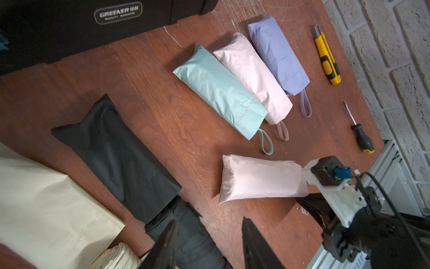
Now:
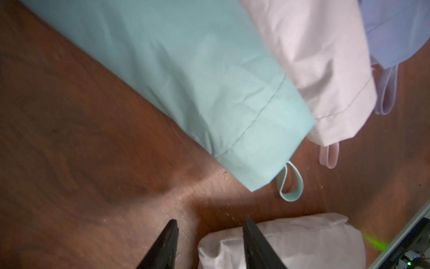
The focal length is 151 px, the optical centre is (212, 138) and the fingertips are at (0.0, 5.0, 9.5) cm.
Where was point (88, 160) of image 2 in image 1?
[190, 128]
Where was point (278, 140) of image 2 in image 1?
[255, 117]
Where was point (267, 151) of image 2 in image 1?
[252, 121]
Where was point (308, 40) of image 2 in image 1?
[259, 86]
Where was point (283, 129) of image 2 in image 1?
[256, 113]
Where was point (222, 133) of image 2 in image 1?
[236, 114]
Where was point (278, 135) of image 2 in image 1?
[255, 115]
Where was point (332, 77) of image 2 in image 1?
[269, 97]
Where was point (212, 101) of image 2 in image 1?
[233, 104]
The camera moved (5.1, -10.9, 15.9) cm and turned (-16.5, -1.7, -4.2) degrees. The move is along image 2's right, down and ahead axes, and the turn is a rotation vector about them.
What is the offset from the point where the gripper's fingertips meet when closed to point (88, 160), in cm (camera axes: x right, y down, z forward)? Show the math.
Match in image 1: (190, 128)
Lens distortion: small
Corrected for the turn = (190, 128) rotated by (16.5, 1.7, 4.2) degrees = (196, 81)
Parallax in x = 196 - 88 = 108 px
Pixels from centre = 196 - 212 = -16 px
Depth = (focal length * move right - pixels from centre * move ahead) / parallax = (151 * 5.1 - (-16) * 15.9) / 108 = (770.1 - (-254.4)) / 108 = 1024.5 / 108 = 9.5 cm
Right of the camera = (x - centre x) * depth / focal length = (88 - 212) * 9.5 / 151 = -7.8 cm
Down from the camera = (y - centre y) * depth / focal length = (160 - 138) * 9.5 / 151 = 1.4 cm
From the fingertips = (right, down, depth) - fingertips = (-7.8, 1.4, 9.5) - (0.0, 5.0, 9.5) = (-7.8, -3.6, 0.0) cm
Would the fingertips close on that exact spot? no
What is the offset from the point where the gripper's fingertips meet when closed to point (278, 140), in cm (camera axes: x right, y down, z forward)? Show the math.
Match in image 1: (255, 117)
Lens distortion: small
Corrected for the turn = (255, 117) rotated by (16.5, 1.7, 4.2) degrees = (267, 73)
Parallax in y = 73 - 140 = -67 px
Pixels from centre = 73 - 138 = -65 px
Depth = (focal length * move down - pixels from centre * move ahead) / parallax = (151 * (-10.9) - (-65) * 15.9) / (-67) = (-1645.9 - (-1033.5)) / (-67) = -612.4 / (-67) = 9.1 cm
Right of the camera = (x - centre x) * depth / focal length = (278 - 212) * 9.1 / 151 = 4.0 cm
Down from the camera = (y - centre y) * depth / focal length = (140 - 138) * 9.1 / 151 = 0.1 cm
From the fingertips = (right, down, depth) - fingertips = (4.0, 0.1, 9.1) - (0.0, 5.0, 9.5) = (4.0, -4.9, -0.4) cm
Would the fingertips close on that exact spot? no
